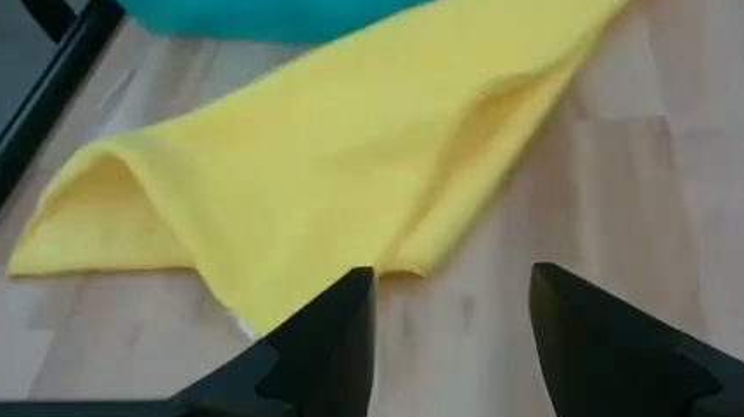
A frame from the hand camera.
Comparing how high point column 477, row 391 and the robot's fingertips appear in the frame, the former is lower.
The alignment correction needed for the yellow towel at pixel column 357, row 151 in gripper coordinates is 3.2 cm left and 2.3 cm down.
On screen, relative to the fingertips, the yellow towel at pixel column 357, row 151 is higher.
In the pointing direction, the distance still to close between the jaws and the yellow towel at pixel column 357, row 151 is 18.3 cm.
